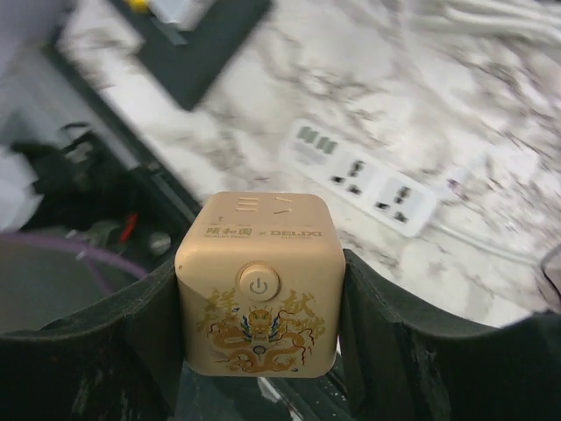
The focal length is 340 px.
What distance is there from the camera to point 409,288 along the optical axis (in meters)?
0.35

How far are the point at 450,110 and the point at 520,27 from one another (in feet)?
0.28

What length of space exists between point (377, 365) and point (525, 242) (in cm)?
30.7

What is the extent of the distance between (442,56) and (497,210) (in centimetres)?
15.5

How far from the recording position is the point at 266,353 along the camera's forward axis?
0.387 feet

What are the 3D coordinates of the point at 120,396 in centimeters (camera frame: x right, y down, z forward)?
(-3.4, 3.8, 7.0)

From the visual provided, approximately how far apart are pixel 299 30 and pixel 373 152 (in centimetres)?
15.6

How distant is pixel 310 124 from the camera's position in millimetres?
342

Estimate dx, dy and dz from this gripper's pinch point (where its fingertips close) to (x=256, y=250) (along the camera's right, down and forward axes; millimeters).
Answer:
(-2, -8, -42)

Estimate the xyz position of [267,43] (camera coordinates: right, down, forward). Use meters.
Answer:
(-0.017, -0.190, 0.383)

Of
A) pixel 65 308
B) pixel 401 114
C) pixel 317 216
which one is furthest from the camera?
pixel 65 308

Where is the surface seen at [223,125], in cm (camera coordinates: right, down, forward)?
(-7.2, -10.4, 40.9)

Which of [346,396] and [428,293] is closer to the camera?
[428,293]

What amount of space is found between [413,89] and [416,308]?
30.7 centimetres

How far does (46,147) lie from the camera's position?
34.6cm

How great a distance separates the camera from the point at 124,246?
46.7 centimetres

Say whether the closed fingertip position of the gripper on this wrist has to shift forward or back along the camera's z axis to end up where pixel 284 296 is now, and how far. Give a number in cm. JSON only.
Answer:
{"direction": "back", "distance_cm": 3.9}

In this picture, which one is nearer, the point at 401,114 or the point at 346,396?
the point at 401,114

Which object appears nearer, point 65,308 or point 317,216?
point 317,216

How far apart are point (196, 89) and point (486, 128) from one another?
1.004 ft

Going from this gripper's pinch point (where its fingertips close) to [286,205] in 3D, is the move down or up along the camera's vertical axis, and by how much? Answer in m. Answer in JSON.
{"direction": "up", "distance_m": 0.022}

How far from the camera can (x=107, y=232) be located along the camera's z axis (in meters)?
0.46

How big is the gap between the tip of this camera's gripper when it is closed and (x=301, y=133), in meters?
0.22

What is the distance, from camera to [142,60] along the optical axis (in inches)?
16.27

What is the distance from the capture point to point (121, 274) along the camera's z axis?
476 mm

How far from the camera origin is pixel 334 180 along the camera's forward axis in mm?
337

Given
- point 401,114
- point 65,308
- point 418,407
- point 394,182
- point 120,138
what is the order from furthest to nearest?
1. point 65,308
2. point 120,138
3. point 401,114
4. point 394,182
5. point 418,407
